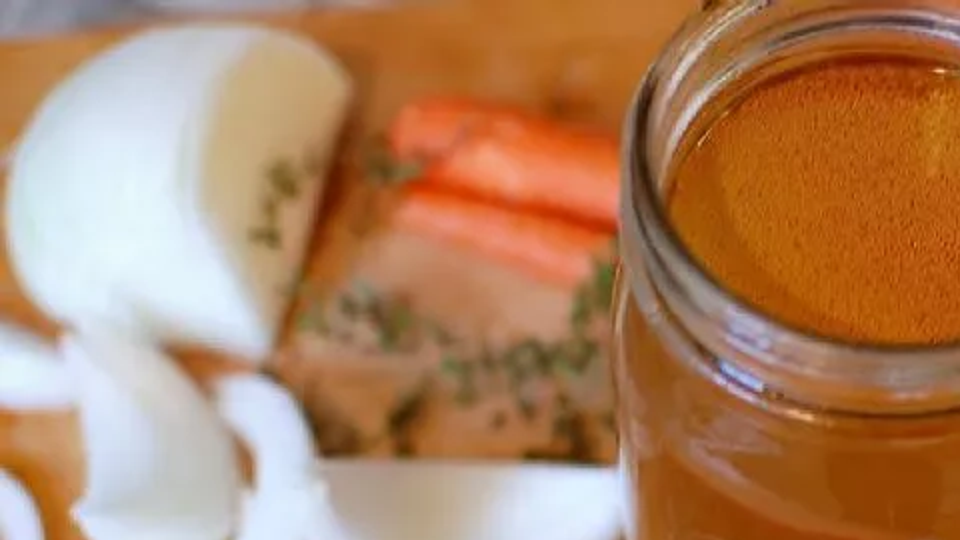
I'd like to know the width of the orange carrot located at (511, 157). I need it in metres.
0.021 metres
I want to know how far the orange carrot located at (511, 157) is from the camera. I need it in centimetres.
60.1 centimetres
